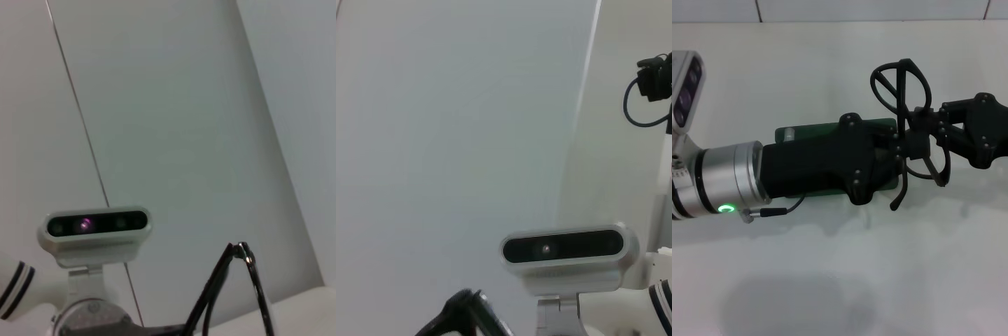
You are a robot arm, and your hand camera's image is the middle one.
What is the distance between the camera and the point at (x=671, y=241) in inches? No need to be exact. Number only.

88

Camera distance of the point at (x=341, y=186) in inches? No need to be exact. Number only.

31

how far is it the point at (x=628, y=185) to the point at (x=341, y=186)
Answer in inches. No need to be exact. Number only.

46

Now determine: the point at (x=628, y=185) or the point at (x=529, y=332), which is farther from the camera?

point at (x=628, y=185)

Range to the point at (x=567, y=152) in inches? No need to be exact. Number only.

30

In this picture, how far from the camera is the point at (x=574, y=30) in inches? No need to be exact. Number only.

32

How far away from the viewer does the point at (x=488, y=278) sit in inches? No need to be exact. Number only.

29

